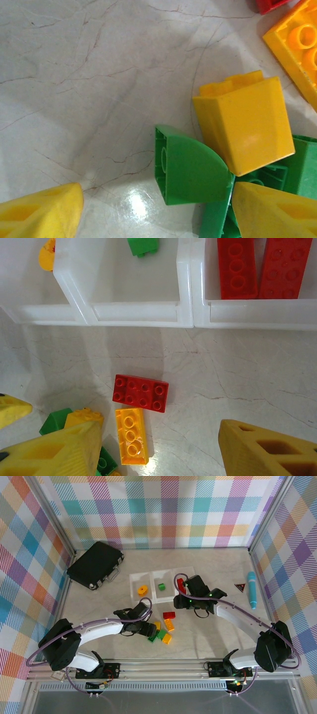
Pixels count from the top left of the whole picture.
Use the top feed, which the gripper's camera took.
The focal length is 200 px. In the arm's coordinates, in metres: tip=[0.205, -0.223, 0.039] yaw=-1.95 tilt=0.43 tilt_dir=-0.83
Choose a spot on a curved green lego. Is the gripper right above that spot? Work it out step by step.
Curved green lego: pixel (191, 171)
Spot straight below the gripper: (157, 193)
Error right in the picture: about 0.013 m
Error up in the picture: about 0.013 m
Picture right, in the arm's axes = (cos(yaw), sin(yaw)) = (cos(-1.95), sin(-1.95)) = (-0.370, -0.929)
Picture up, in the arm's axes = (-sin(yaw), cos(yaw)) = (0.929, -0.370)
Move = error right * picture right + error up * picture up = 0.013 * (-0.370, -0.929) + 0.013 * (0.929, -0.370) = (0.007, -0.017) m
New position = tip + move = (0.205, -0.223) + (0.007, -0.017) = (0.212, -0.240) m
Distance to move = sqrt(0.007^2 + (-0.017)^2) = 0.018 m
Lined up (within 0.02 m)? 0.018 < 0.02, so yes
